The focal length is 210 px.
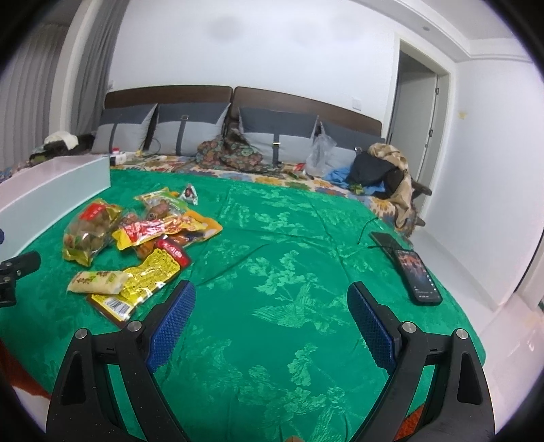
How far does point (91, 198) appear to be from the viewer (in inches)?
16.74

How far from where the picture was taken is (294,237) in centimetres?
42.7

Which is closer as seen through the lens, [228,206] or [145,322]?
[145,322]

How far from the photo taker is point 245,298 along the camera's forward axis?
0.861 ft

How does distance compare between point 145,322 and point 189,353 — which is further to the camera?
point 189,353

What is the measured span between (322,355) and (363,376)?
56 millimetres

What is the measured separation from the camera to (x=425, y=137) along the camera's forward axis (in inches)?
71.34

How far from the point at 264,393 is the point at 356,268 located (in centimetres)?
27.9

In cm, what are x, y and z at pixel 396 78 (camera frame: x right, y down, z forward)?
(119.2, -137.2, 134.2)

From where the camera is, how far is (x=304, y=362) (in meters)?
0.187

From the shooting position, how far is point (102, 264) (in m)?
0.244

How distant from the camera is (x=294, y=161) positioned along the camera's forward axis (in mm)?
1409

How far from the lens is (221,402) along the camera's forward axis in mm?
135

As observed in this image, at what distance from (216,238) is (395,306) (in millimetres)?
334

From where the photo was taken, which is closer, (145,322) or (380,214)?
(145,322)

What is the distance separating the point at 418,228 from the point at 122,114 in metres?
3.271

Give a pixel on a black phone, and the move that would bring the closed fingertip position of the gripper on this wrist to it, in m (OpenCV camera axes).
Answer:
[418,275], offset (0.299, 0.065, 0.207)

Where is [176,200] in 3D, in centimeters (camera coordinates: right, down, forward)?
(-19.7, -5.3, 41.6)
